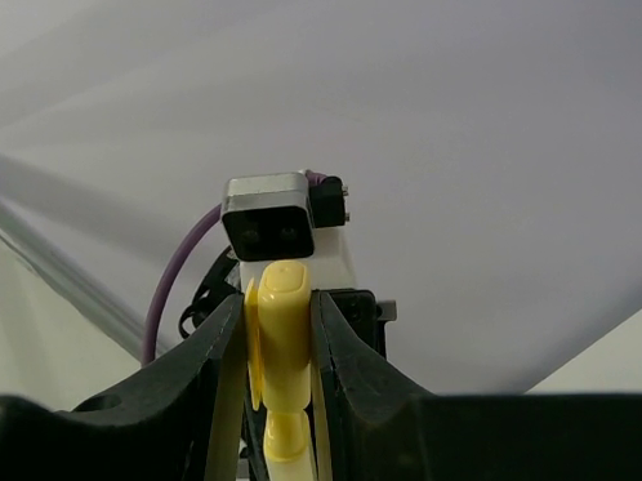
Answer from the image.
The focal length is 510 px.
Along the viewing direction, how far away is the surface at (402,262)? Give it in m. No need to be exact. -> 0.67 m
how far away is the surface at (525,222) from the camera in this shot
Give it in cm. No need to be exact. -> 61 cm
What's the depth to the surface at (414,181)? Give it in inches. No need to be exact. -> 25 in
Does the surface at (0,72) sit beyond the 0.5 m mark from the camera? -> yes
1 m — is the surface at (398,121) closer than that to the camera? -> yes
